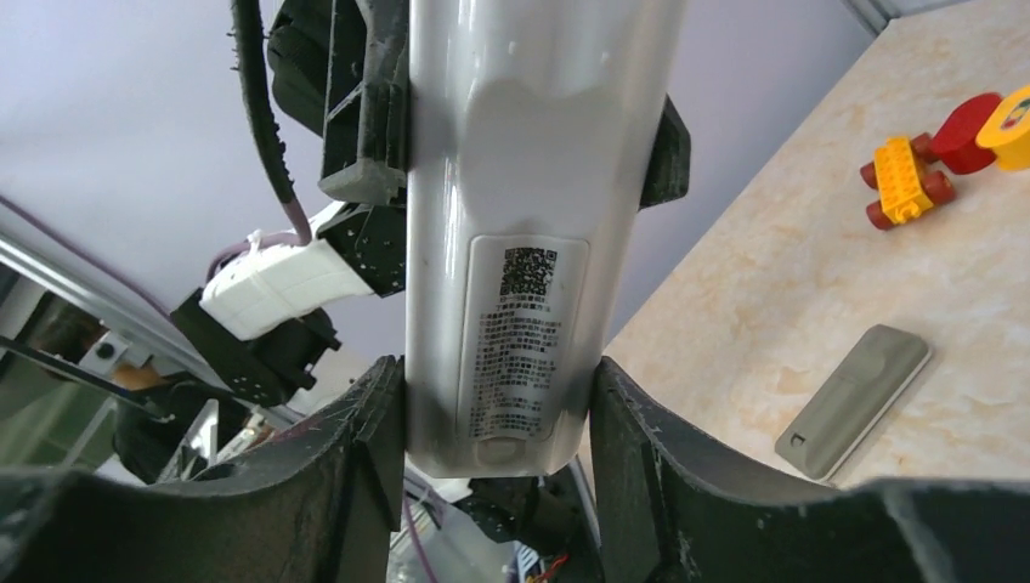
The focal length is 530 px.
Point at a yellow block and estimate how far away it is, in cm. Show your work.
Location: (1002, 136)
Edges: (1003, 100), (1003, 169)
Size in the image = 169 - 100 = 69 px
True size ≈ 5.6 cm
Distance from the camera = focal length · true size / size in the image = 530 · 5.6 / 69 = 43.0 cm
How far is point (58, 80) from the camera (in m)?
0.68
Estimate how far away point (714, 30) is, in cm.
73.7
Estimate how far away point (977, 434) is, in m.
0.33
